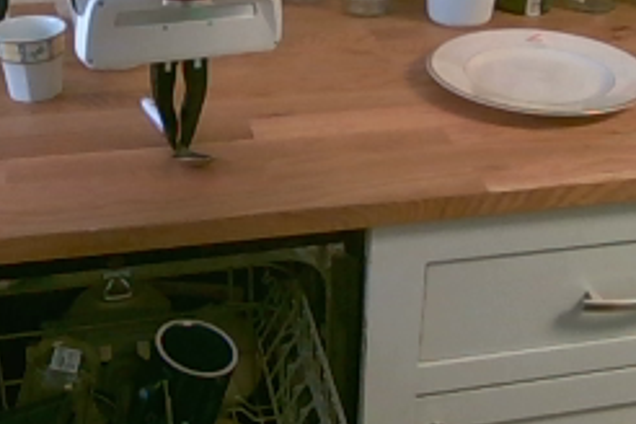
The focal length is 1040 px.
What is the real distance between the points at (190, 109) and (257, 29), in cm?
10.4
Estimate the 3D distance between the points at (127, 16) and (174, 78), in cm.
8.4
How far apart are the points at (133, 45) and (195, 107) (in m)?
0.099
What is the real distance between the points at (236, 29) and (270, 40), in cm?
3.8
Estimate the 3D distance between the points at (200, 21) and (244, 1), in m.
0.048
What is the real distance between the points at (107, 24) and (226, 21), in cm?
11.7
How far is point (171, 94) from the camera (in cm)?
101.3
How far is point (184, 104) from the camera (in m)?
1.030
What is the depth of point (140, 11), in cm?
96.1
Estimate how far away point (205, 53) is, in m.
1.002
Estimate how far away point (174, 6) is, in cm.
97.2
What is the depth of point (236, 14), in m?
1.002
